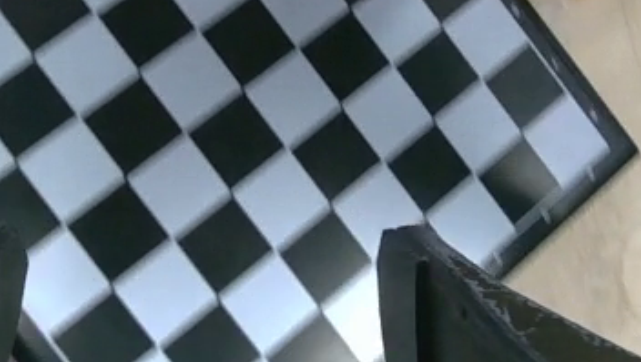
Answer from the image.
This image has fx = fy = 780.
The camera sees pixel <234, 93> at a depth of 34 cm.
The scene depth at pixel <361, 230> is 35 cm.
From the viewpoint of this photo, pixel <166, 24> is 33 cm away.
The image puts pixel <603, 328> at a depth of 40 cm.
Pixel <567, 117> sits 38 cm from the camera.
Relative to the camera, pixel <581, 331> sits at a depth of 10 cm.
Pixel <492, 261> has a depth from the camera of 37 cm.
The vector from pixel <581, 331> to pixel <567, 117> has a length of 30 cm.
